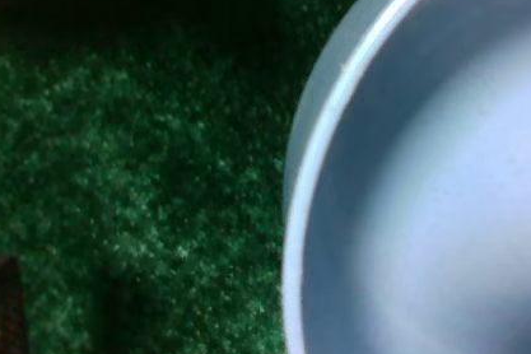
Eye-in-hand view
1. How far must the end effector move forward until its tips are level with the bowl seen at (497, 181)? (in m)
0.038
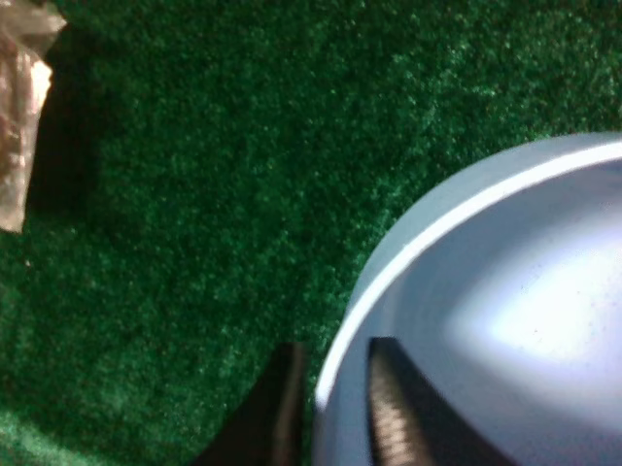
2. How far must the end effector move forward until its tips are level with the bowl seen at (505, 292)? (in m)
0.026
